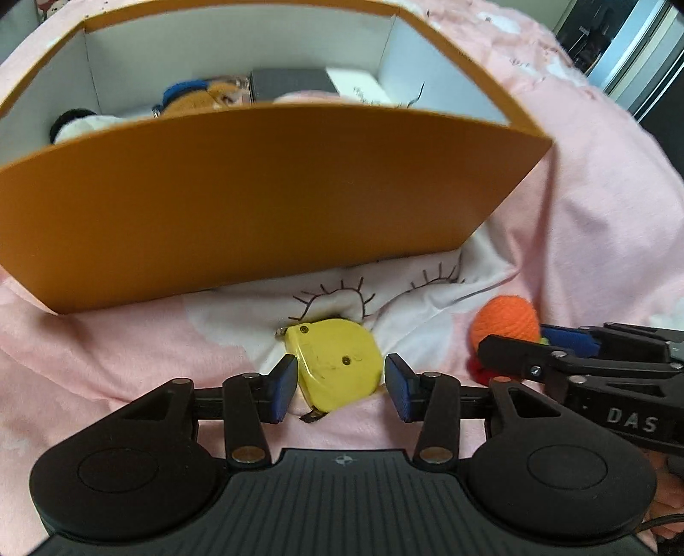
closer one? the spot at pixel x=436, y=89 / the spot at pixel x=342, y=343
The spot at pixel x=342, y=343
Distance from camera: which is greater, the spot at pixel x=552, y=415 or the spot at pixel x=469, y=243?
The spot at pixel x=469, y=243
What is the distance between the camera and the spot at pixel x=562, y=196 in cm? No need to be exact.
18 centimetres
